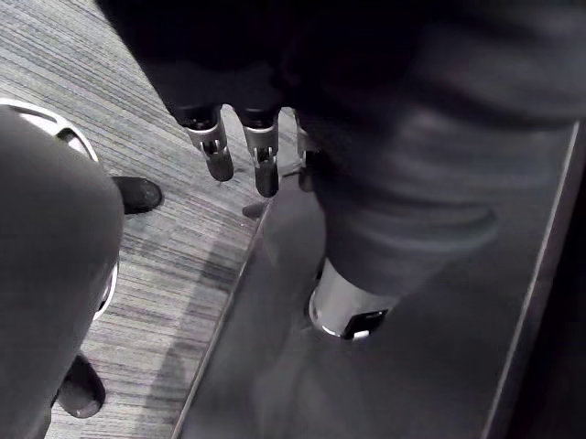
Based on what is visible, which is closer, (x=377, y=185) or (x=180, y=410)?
(x=377, y=185)

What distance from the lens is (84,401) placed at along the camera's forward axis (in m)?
0.51

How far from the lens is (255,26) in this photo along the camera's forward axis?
2.49 inches

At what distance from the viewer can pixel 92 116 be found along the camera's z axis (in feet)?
1.67

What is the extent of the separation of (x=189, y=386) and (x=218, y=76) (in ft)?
2.18

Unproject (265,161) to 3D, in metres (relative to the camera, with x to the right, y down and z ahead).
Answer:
(-0.022, -0.044, 0.176)

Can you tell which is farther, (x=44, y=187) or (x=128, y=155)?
(x=128, y=155)

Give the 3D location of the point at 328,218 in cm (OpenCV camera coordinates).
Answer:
(0.9, -0.4, 9.1)

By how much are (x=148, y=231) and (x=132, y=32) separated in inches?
21.63

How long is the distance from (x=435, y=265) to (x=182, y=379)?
0.66 meters

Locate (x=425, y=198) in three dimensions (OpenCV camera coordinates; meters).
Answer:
(0.028, -0.007, 0.063)

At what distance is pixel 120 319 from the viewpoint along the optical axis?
1.778 ft

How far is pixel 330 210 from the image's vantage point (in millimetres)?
87

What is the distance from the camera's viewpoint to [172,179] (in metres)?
0.57

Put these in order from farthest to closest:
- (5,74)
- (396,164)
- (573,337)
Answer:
1. (5,74)
2. (573,337)
3. (396,164)

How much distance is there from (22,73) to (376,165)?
0.67 m

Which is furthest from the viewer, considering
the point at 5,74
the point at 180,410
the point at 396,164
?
the point at 180,410

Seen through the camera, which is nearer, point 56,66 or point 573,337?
point 573,337

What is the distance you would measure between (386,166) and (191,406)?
60.0 cm

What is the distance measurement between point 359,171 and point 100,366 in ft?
2.18

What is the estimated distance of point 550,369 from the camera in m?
0.10

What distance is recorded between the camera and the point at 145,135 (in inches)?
21.48

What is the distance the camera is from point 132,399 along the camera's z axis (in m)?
0.55
